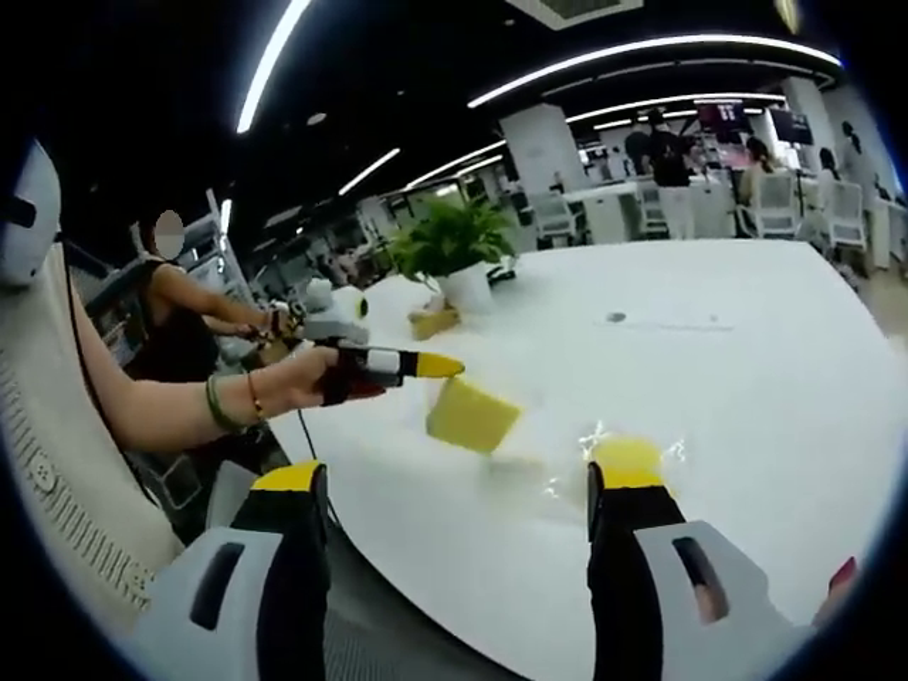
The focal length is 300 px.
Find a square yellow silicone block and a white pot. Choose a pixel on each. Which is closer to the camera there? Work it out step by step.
Square yellow silicone block: at (471, 419), depth ~ 30.3 cm
White pot: at (468, 291), depth ~ 82.8 cm
Depths: 30.3 < 82.8
Closer to the camera: square yellow silicone block
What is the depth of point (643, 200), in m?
2.34
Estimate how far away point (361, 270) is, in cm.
532.1
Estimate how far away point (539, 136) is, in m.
4.48
